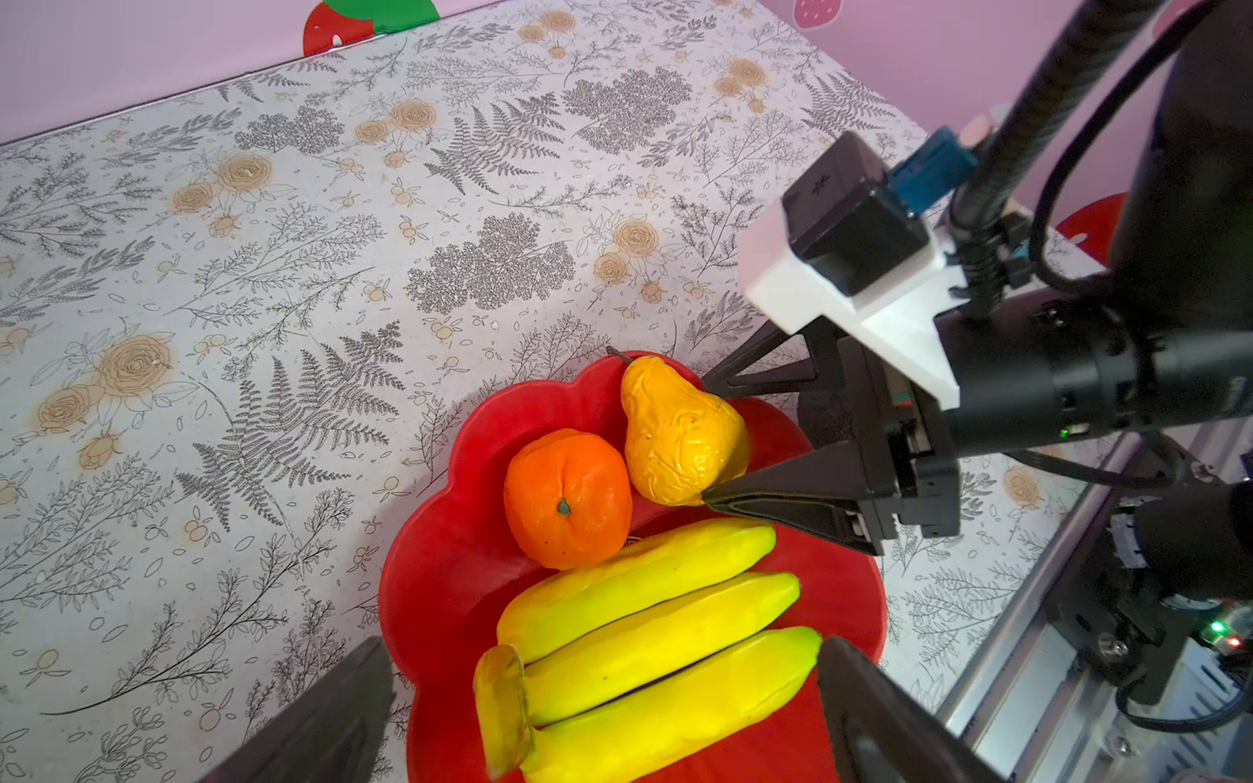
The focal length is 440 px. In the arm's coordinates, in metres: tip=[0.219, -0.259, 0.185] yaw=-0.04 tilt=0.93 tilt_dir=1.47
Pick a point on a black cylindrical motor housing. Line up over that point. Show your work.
Black cylindrical motor housing: pixel (1064, 368)
Going straight down, the gripper lands at: (584, 647)
Error right in the image ≈ 0.159 m
Error up in the image ≈ 0.081 m
Image right, in the arm's axes = (cos(yaw), sin(yaw)) = (cos(-0.04), sin(-0.04)) = (0.999, -0.040)
Image up, in the arm's axes = (-sin(yaw), cos(yaw)) = (0.040, 0.999)
Move = error right × image right + error up × image up = 0.159 × (0.999, -0.040) + 0.081 × (0.040, 0.999) = (0.162, 0.075) m
Target = tip + move = (0.219, -0.259) + (0.162, 0.075) = (0.381, -0.184) m
Length of the move = √(0.162² + 0.075²) = 0.179 m
Lined up before moving (within 0.02 m)? 0.179 ≥ 0.02, so no
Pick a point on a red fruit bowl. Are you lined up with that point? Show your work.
Red fruit bowl: pixel (459, 569)
Going straight down, the gripper lands at: (584, 647)
Error right in the image ≈ -0.066 m
Error up in the image ≈ 0.034 m
Image right, in the arm's axes = (cos(yaw), sin(yaw)) = (cos(-0.04), sin(-0.04)) = (0.999, -0.040)
Image up, in the arm's axes = (-sin(yaw), cos(yaw)) = (0.040, 0.999)
Move = error right × image right + error up × image up = -0.066 × (0.999, -0.040) + 0.034 × (0.040, 0.999) = (-0.065, 0.037) m
Target = tip + move = (0.219, -0.259) + (-0.065, 0.037) = (0.154, -0.222) m
Length of the move = √((-0.065)² + 0.037²) = 0.075 m
Lined up (within 0.02 m)? 0.075 ≥ 0.02, so no
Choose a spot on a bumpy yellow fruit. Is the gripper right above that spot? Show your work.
Bumpy yellow fruit: pixel (685, 449)
Going straight down, the gripper lands at: (584, 647)
Error right in the image ≈ 0.049 m
Error up in the image ≈ 0.084 m
Image right, in the arm's axes = (cos(yaw), sin(yaw)) = (cos(-0.04), sin(-0.04)) = (0.999, -0.040)
Image up, in the arm's axes = (-sin(yaw), cos(yaw)) = (0.040, 0.999)
Move = error right × image right + error up × image up = 0.049 × (0.999, -0.040) + 0.084 × (0.040, 0.999) = (0.052, 0.082) m
Target = tip + move = (0.219, -0.259) + (0.052, 0.082) = (0.271, -0.177) m
Length of the move = √(0.052² + 0.082²) = 0.097 m
Lined up (within 0.02 m)? 0.097 ≥ 0.02, so no
